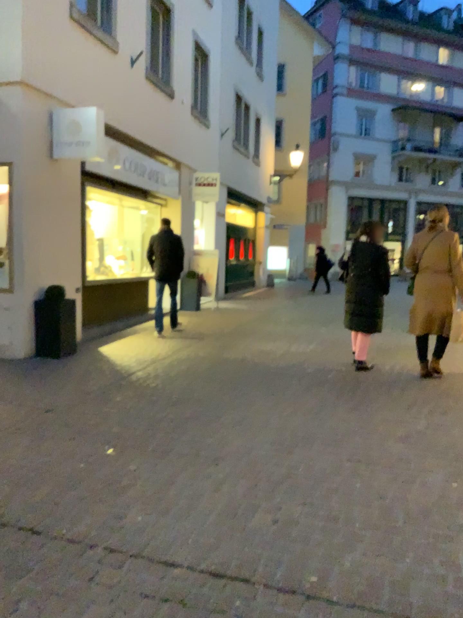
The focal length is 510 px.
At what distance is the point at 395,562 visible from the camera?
207cm

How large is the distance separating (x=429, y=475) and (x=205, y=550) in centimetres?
137

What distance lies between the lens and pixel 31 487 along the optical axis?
114 inches

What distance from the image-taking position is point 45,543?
7.59 feet

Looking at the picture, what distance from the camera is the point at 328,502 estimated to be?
259cm

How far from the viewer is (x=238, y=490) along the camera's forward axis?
9.08 ft

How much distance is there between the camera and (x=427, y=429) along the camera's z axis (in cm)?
358

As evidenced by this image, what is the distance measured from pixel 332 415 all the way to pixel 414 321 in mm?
1436

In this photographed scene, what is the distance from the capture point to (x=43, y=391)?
4.89 m

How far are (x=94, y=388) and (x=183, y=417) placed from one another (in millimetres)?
1307

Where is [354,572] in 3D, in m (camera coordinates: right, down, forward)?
(0.49, 1.06, 2.02)

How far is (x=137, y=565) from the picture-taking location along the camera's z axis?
6.99 feet

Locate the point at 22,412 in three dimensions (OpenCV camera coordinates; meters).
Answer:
(-1.73, 0.91, 4.25)

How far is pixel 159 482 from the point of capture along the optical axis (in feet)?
9.46

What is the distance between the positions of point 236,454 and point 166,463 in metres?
0.45

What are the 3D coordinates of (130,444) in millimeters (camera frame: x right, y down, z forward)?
(-679, 960, 3484)
